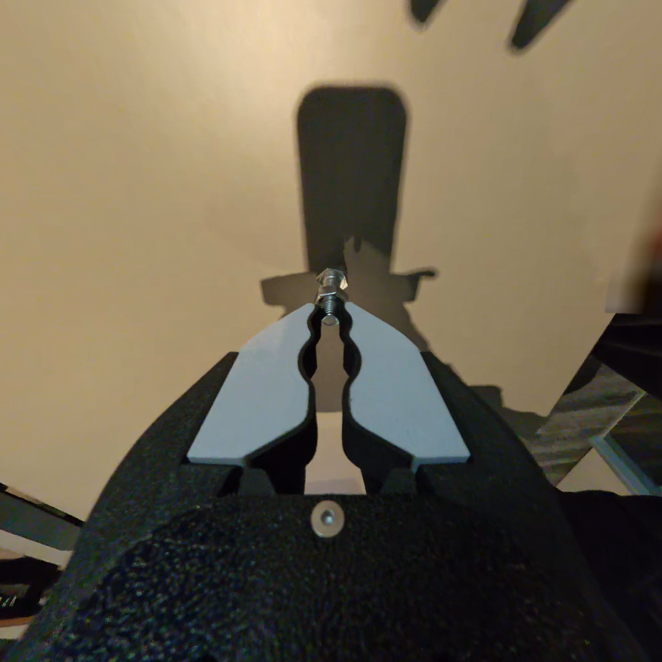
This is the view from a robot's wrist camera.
The spot at pixel (15, 479) and the spot at pixel (369, 78): which of them is farther from the lens?
The spot at pixel (15, 479) is the more distant one.

Range to the spot at pixel (418, 48)?
I'd say 4.2 inches.

Report the depth value at the spot at pixel (527, 381).
9.5 inches, roughly.

I'd like to know which is nearer the camera: the spot at pixel (617, 58) or the spot at pixel (47, 213).
The spot at pixel (617, 58) is the nearer one.

what's the real distance the spot at pixel (47, 213) to the spot at pixel (15, 479)
~13.1 inches

From the camera, how far is the spot at pixel (632, 67)?
Somewhere near 4.5 inches.

Between the spot at pixel (418, 48) and the spot at pixel (617, 58), what's the distance?
Roughly 3.2 inches.

